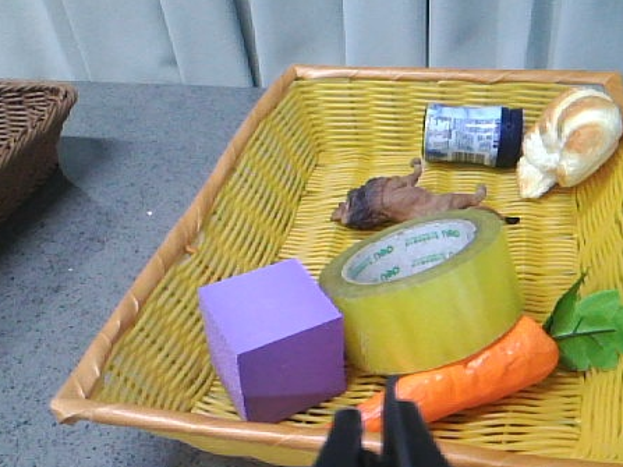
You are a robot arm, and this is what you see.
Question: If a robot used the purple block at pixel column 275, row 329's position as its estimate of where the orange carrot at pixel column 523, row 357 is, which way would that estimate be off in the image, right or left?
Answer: Left

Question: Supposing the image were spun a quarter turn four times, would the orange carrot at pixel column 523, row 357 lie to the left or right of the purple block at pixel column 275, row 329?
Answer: Right

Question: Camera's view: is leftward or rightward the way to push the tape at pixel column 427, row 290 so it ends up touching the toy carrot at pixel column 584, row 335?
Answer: Rightward

